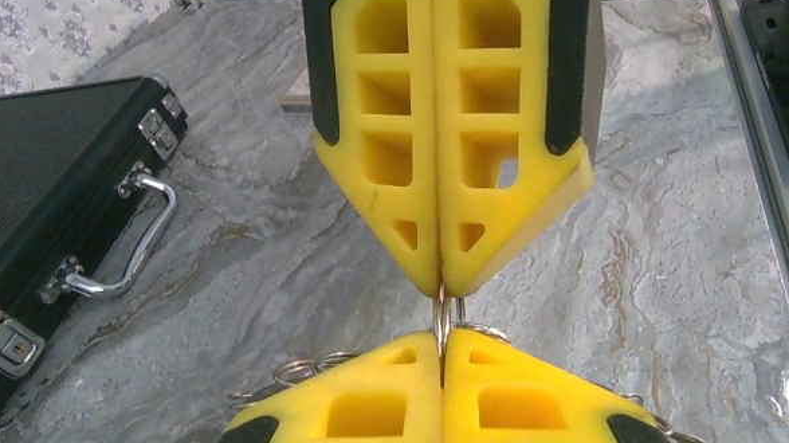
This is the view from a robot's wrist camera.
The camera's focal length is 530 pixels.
Is the separation between the black case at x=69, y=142 and the tool tip below 0.9 meters? Answer yes or no.

Yes.

